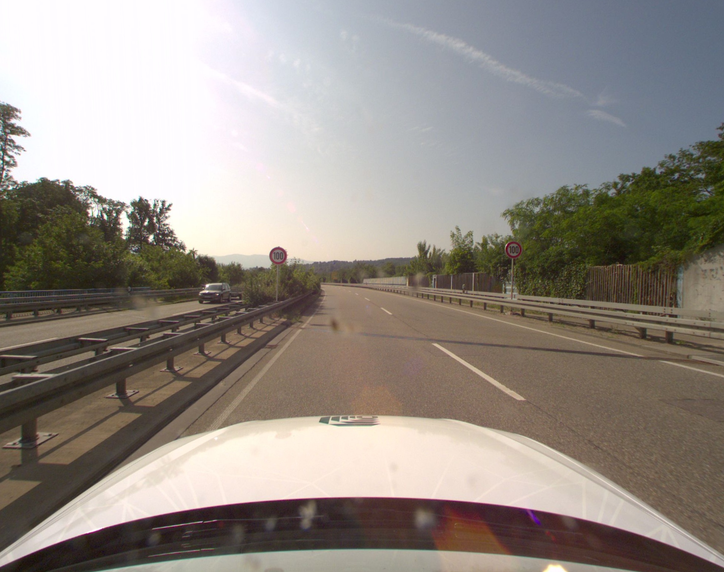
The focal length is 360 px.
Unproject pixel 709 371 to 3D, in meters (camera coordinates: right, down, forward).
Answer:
(5.73, 1.38, 6.29)

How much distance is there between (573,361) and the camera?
708 centimetres

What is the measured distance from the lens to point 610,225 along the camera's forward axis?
16068 millimetres

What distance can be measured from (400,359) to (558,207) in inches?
625

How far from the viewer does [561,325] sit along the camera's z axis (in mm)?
12334

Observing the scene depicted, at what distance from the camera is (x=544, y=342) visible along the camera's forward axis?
9134 millimetres

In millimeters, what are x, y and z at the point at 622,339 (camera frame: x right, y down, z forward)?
(6299, 1285, 9094)

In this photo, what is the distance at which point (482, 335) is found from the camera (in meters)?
10.5

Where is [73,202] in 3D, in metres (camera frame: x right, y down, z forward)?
(-58.52, -16.65, 69.42)

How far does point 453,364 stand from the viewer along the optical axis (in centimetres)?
677

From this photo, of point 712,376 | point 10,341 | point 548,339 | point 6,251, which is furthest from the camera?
point 6,251

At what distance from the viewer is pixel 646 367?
21.5ft

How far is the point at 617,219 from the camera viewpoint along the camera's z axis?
16150 millimetres

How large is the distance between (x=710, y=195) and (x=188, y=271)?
135ft

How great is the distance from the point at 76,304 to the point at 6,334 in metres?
6.69

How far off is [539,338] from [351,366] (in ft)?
19.8

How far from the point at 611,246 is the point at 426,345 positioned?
13835 mm

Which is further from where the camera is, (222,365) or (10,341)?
(10,341)

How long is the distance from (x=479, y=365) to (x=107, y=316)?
1869 cm

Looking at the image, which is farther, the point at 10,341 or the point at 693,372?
the point at 10,341

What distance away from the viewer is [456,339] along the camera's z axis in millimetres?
9744

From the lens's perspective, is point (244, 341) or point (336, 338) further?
point (336, 338)

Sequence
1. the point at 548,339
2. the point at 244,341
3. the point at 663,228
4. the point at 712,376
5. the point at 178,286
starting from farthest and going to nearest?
the point at 178,286 → the point at 663,228 → the point at 548,339 → the point at 244,341 → the point at 712,376
